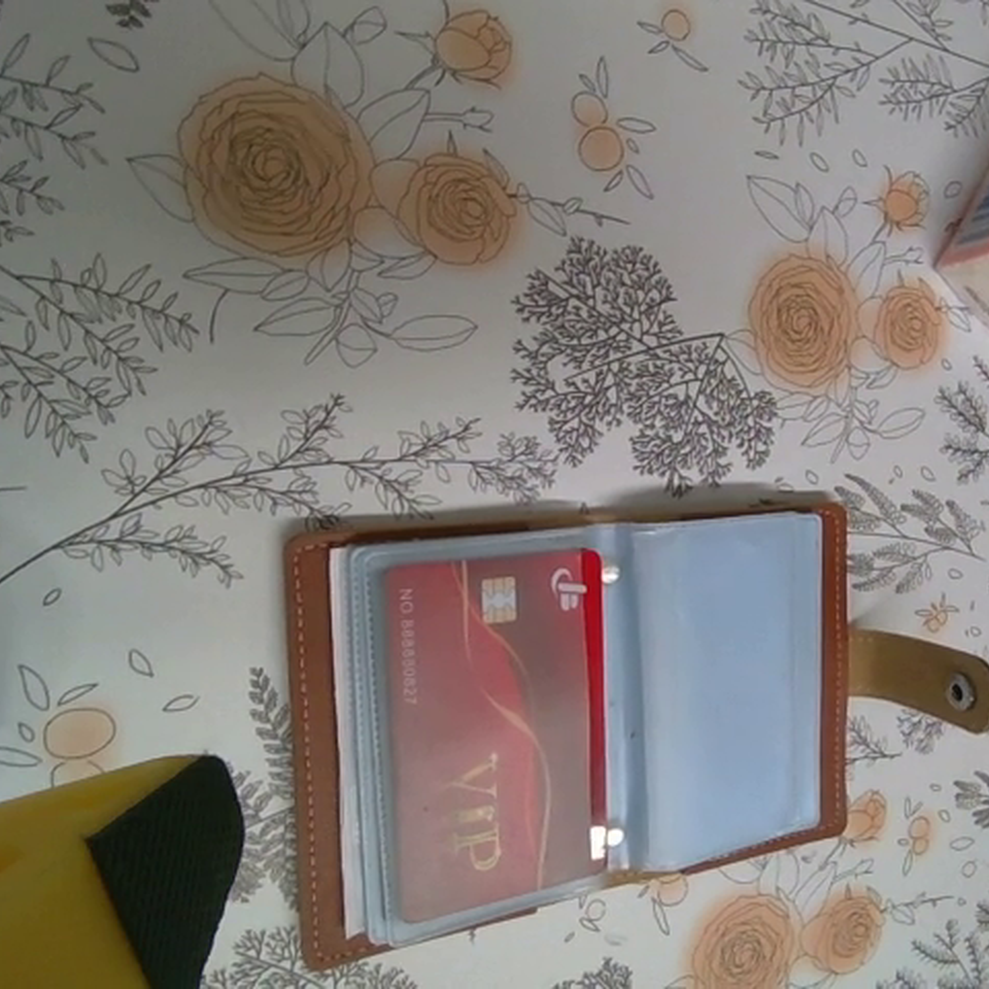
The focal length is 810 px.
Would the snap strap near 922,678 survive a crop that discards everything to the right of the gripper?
no
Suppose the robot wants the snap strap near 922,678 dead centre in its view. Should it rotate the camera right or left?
right
